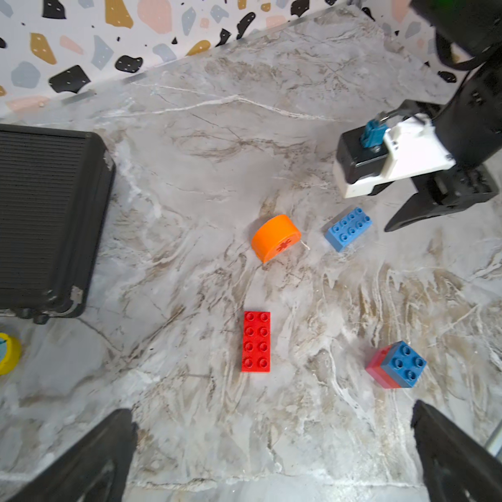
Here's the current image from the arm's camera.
Relative to my fingertips, how far to the side is the small blue brick located at x=347, y=229? Roughly 10.2 cm right for the small blue brick located at x=347, y=229.
Align with the red square located at x=257, y=319: left or right? Left, I think.
How far must you still advance to be level with the red square located at x=257, y=319? 20.4 cm ahead.
If the gripper moves 20 cm in the direction it points, is it still short of the small blue brick located at x=347, y=229, or not? Write 1 for yes and 0 for no. 1
